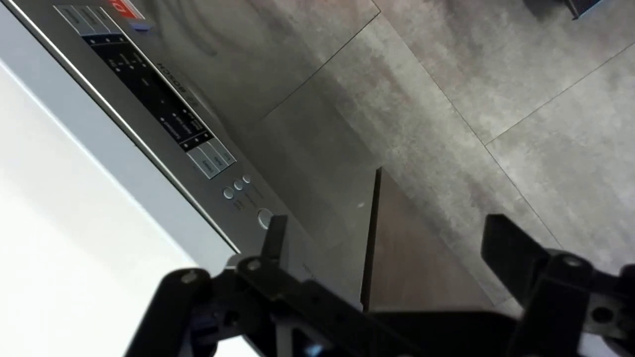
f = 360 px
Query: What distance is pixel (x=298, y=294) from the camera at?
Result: around 0.093 metres
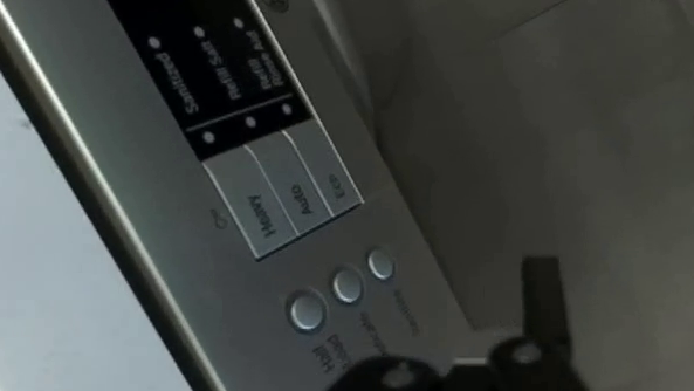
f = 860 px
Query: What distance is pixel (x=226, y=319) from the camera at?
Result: around 0.224 metres
